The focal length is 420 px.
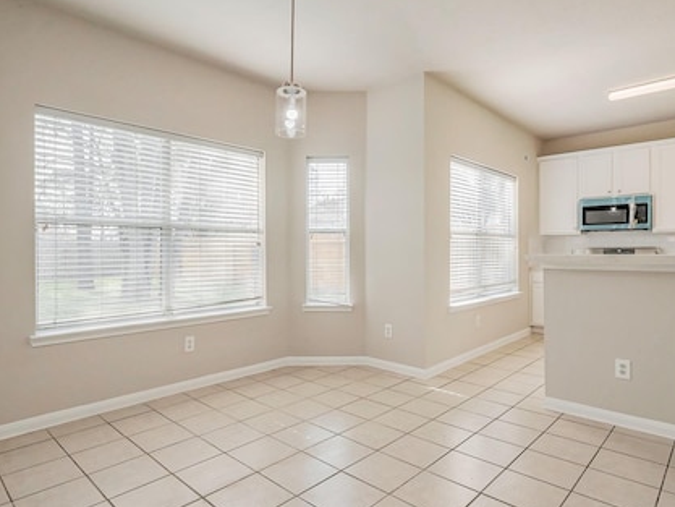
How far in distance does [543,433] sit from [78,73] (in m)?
4.03

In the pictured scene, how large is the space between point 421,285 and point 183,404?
227 cm

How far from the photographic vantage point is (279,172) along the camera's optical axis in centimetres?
428

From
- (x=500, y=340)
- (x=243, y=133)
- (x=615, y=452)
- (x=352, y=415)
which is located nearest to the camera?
(x=615, y=452)

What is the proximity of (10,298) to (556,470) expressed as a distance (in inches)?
136

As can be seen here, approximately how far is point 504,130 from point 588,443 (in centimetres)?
384

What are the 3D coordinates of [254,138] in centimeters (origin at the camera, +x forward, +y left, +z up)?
(406, 80, 111)

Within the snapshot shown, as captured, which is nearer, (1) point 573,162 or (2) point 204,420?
(2) point 204,420

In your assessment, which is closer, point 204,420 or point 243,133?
point 204,420

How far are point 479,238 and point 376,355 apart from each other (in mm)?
1966

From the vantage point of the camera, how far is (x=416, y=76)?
395 cm

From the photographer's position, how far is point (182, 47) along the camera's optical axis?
3.37m

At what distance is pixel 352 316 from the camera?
4.39 meters

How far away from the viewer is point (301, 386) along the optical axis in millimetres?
3741

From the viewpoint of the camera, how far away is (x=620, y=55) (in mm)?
3607

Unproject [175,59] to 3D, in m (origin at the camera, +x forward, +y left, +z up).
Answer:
(3.47, 1.34, 1.60)

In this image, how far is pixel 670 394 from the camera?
2816mm

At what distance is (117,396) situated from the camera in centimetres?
318

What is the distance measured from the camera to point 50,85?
2.82 meters

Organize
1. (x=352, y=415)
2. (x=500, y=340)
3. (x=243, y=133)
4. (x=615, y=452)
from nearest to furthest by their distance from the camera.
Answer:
(x=615, y=452), (x=352, y=415), (x=243, y=133), (x=500, y=340)

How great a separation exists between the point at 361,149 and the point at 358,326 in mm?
1814

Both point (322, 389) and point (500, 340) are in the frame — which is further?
point (500, 340)

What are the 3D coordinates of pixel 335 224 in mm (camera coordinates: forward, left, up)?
(4404, 23, 305)
